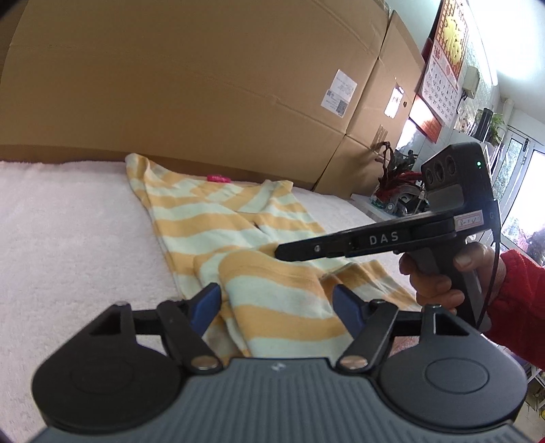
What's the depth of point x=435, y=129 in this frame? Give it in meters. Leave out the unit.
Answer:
0.888
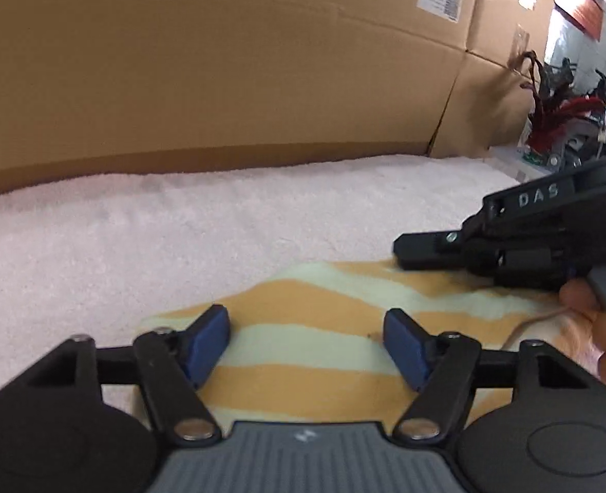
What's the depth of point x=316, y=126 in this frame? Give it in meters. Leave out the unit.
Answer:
0.383
